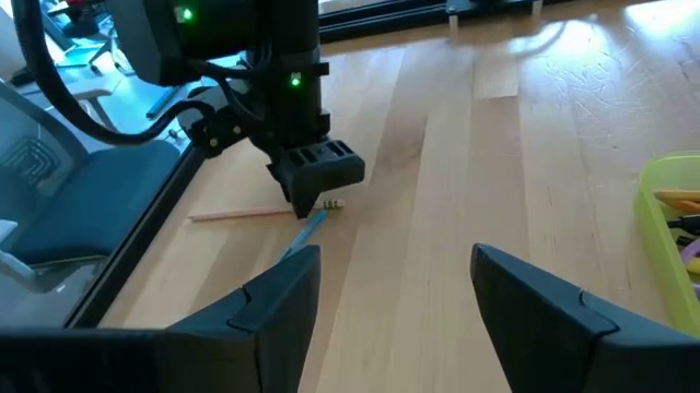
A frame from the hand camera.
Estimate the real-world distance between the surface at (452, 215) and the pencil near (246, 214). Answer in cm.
21.4 centimeters

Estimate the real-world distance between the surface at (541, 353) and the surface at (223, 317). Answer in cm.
6.3 centimeters

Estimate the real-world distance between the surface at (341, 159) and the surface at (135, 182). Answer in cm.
118.3 centimeters

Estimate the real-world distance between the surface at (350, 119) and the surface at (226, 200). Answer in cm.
17.7 centimeters

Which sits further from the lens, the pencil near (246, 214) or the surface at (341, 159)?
the pencil near (246, 214)

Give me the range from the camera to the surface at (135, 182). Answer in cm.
119.1 centimeters

